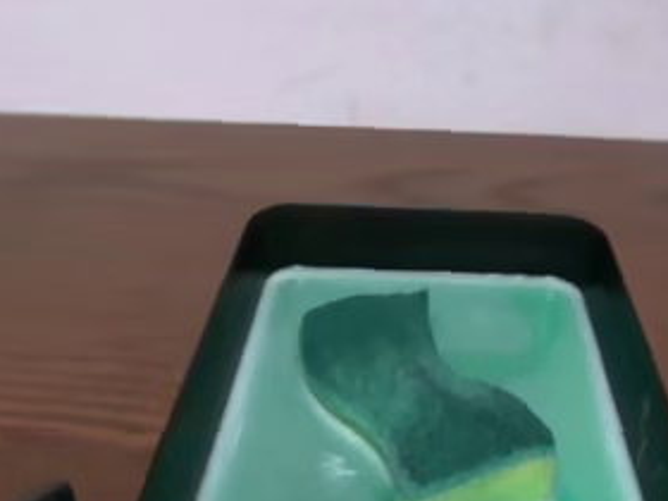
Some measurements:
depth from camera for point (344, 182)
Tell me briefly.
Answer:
In camera coordinates, point (344, 182) has a depth of 21.1 inches.
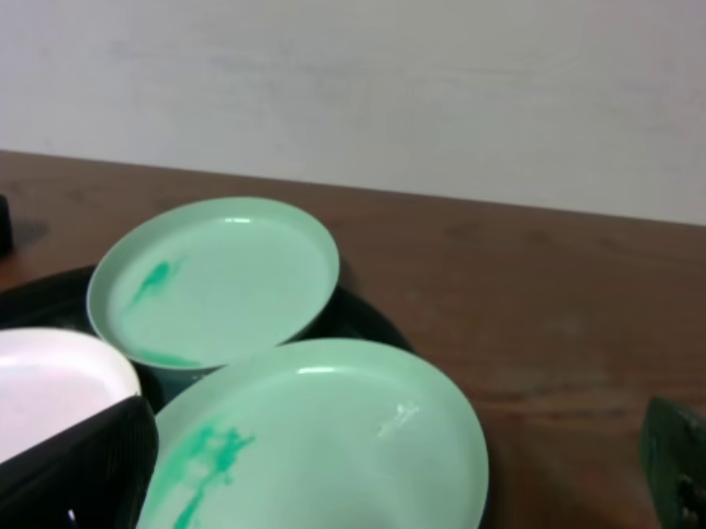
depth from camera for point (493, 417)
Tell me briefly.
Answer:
In camera coordinates, point (493, 417) has a depth of 12.2 inches.
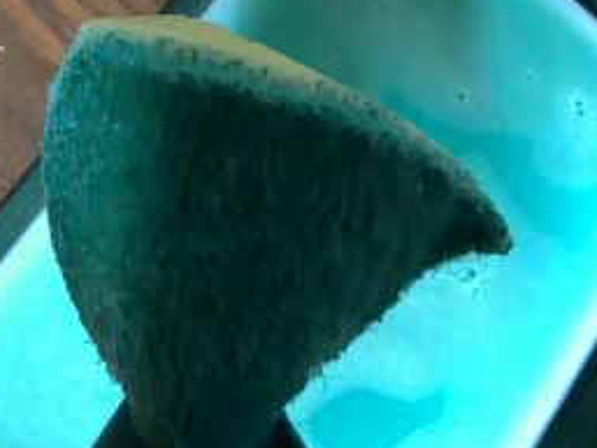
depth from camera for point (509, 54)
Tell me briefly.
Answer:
In camera coordinates, point (509, 54) has a depth of 10.6 inches.
